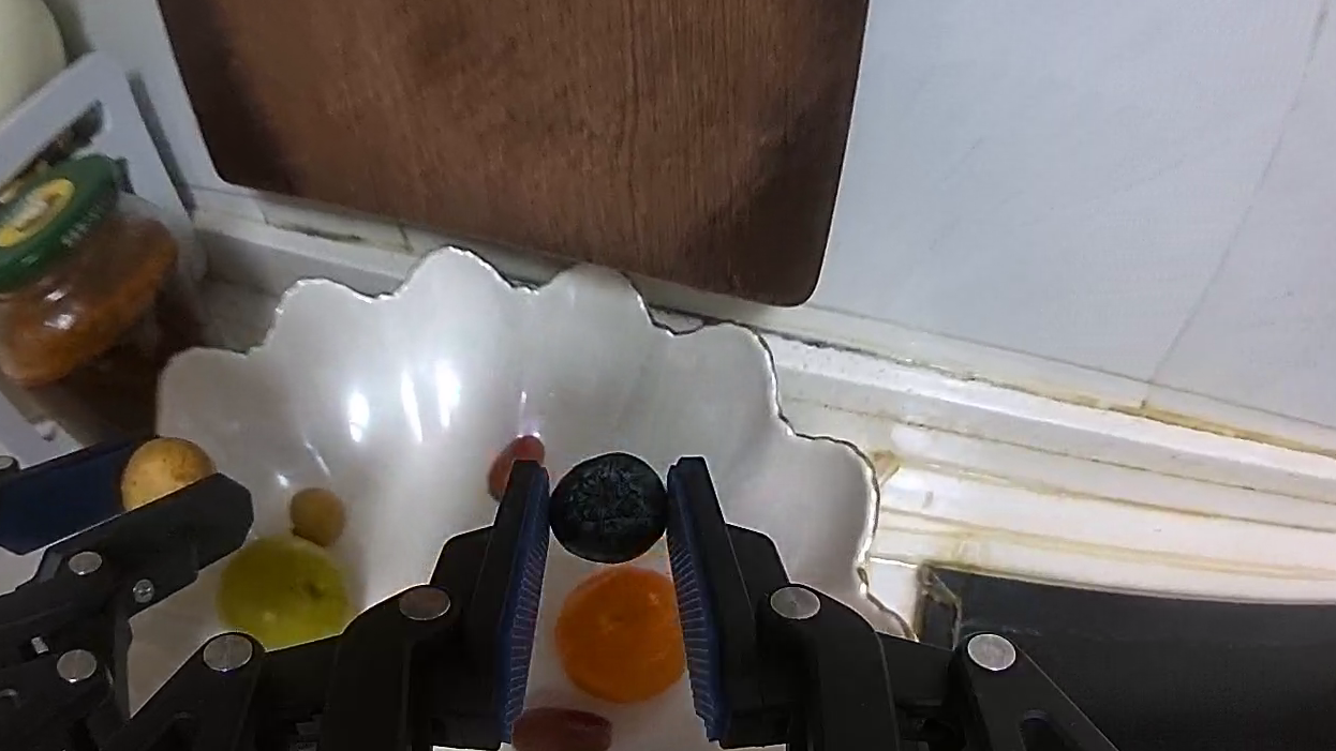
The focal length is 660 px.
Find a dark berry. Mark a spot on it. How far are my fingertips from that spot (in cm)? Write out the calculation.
Where the fingertips would meet: pixel (612, 482), depth ~ 12.9 cm
Dark berry: pixel (608, 505), depth ~ 11.3 cm
Ahead = object depth - fingertip depth = 11.3 - 12.9 = -1.6 cm
Right of the fingertips ~ -0.1 cm
Down from the fingertips ~ 0.0 cm
Straight-line distance = sqrt(ahead**2 + right**2 + down**2) = sqrt((-1.6)**2 + (-0.1)**2 + 0.0**2) = 1.6 cm
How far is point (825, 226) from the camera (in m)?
0.173
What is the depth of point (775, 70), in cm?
14.8
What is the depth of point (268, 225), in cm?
33.4
